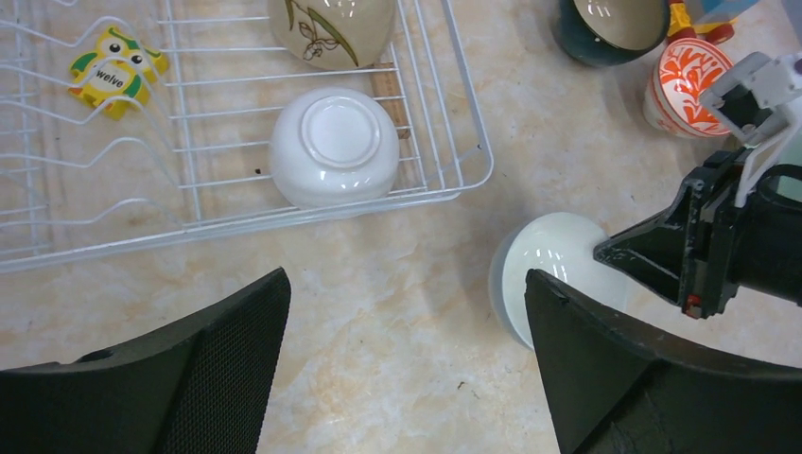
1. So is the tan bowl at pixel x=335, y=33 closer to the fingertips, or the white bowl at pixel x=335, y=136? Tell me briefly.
The closer one is the white bowl.
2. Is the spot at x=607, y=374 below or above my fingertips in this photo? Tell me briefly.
The spot at x=607, y=374 appears below the fingertips in the photo.
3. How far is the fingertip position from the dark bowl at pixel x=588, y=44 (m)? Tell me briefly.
Estimated at 0.385 m.
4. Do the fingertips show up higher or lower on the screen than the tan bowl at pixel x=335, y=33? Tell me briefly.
The fingertips are lower in the 2D image.
